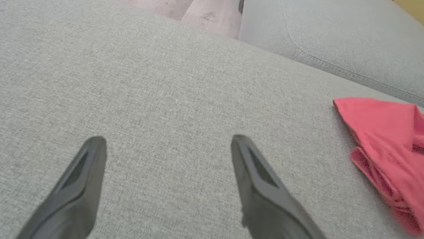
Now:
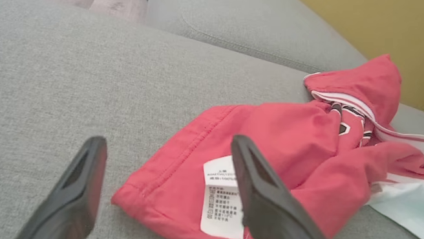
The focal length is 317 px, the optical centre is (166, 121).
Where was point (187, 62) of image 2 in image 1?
[311, 95]
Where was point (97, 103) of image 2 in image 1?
[223, 139]
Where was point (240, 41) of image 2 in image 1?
[354, 68]
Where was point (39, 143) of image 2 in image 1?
[168, 181]
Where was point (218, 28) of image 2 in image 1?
[331, 51]
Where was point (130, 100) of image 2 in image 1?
[256, 138]
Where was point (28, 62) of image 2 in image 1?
[152, 86]
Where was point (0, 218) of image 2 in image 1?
out of view
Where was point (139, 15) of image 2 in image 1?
[231, 26]
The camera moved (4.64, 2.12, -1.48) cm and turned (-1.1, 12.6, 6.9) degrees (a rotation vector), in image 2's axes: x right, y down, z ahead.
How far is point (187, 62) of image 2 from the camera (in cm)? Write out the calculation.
In image 1: (311, 95)
Lens distortion: small
With the camera's turn undone = (311, 95) rotated by (1.1, -12.6, -6.9) degrees = (229, 79)
Disparity in x = 229 - 187 = 42 px
Pixels from centre = 229 - 166 = 63 px
Depth = (focal length × move right - pixels from centre × move ahead) / disparity = (317 × 4.64 - 63 × (-1.48)) / 42 = (1470.88 - (-93.24)) / 42 = 1564.12 / 42 = 37.2 cm
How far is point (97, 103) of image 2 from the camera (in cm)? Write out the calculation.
In image 1: (223, 139)
Lens distortion: small
With the camera's turn undone = (223, 139) rotated by (1.1, -12.6, -6.9) degrees = (154, 130)
Disparity in x = 154 - 97 = 57 px
Pixels from centre = 154 - 166 = -12 px
Depth = (focal length × move right - pixels from centre × move ahead) / disparity = (317 × 4.64 - (-12) × (-1.48)) / 57 = (1470.88 - 17.76) / 57 = 1453.12 / 57 = 25.5 cm
